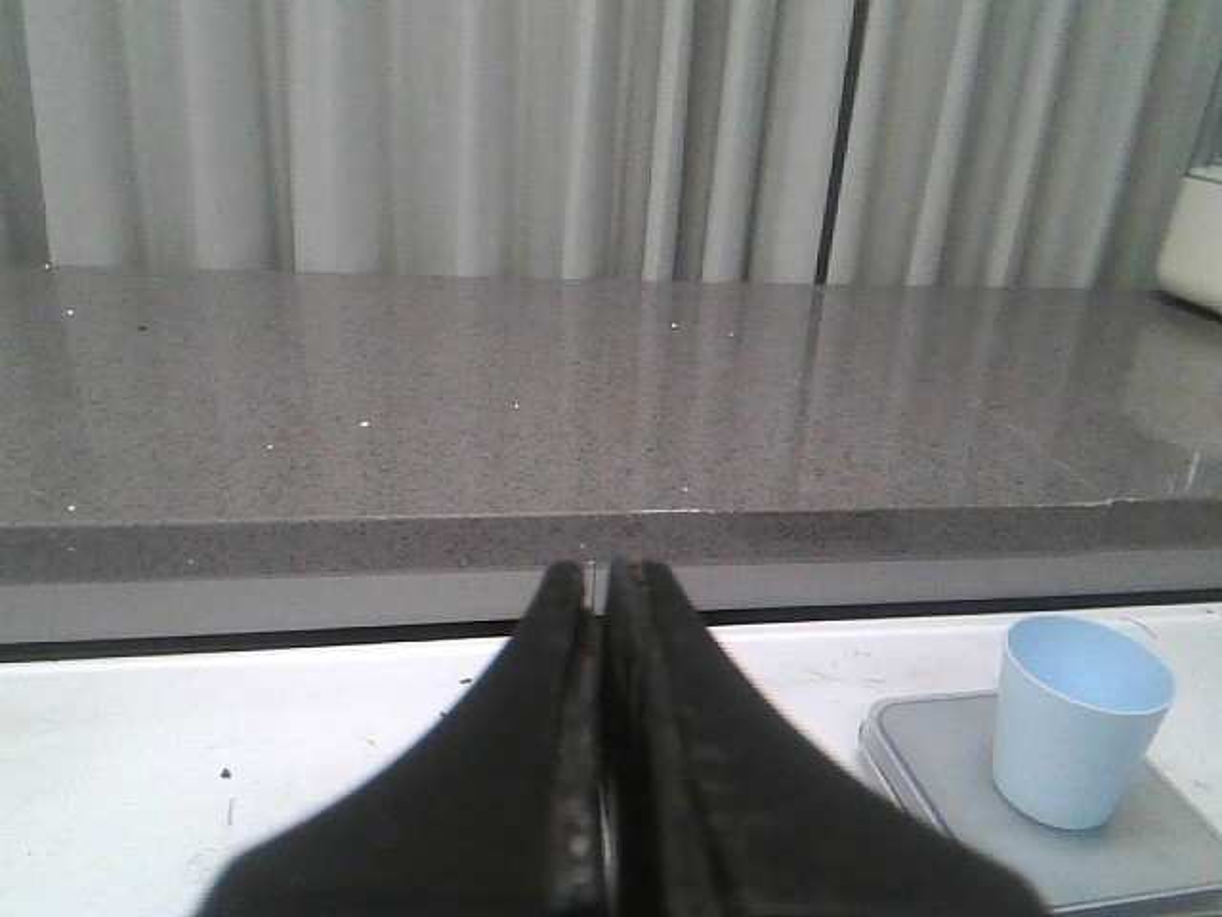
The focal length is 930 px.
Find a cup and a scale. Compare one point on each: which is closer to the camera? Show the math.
Cup: pixel (1081, 721), depth ≈ 42.9 cm
Scale: pixel (925, 746), depth ≈ 51.2 cm
Comparison: 42.9 < 51.2
Closer to the camera: cup
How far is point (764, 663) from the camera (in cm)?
63.3
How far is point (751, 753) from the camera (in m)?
0.08
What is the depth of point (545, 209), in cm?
118.0
